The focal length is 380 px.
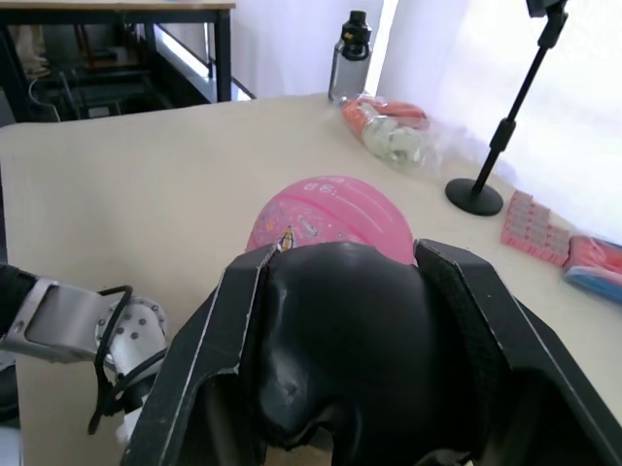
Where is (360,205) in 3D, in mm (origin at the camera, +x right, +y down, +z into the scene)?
(42, -22, 344)

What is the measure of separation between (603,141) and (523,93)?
21.1cm

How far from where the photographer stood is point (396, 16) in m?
0.94

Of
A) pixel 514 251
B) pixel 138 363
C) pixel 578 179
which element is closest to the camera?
pixel 138 363

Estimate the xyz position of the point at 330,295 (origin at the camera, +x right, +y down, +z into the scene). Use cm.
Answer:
(0.3, 1.2, 6.9)

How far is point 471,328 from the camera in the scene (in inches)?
2.53

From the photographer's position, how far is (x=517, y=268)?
0.54 m

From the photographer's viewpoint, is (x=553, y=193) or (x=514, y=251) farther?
(x=553, y=193)

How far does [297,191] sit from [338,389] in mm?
307

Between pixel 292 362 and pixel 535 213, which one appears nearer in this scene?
pixel 292 362

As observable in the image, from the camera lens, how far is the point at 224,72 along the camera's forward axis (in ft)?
4.99

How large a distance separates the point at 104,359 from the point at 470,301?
307 mm

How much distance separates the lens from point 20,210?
0.51 m

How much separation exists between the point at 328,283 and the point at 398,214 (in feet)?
1.01

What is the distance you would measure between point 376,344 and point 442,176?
0.69 meters

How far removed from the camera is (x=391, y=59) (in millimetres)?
993

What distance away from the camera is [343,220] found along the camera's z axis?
332 mm

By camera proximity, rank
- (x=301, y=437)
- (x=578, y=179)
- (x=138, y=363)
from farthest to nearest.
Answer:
(x=578, y=179) > (x=138, y=363) > (x=301, y=437)

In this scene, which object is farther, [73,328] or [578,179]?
[578,179]

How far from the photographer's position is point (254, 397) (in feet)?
0.21

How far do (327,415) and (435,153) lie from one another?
2.189 ft

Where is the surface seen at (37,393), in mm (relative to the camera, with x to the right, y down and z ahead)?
(-250, 149, 337)

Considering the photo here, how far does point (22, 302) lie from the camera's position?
280 millimetres
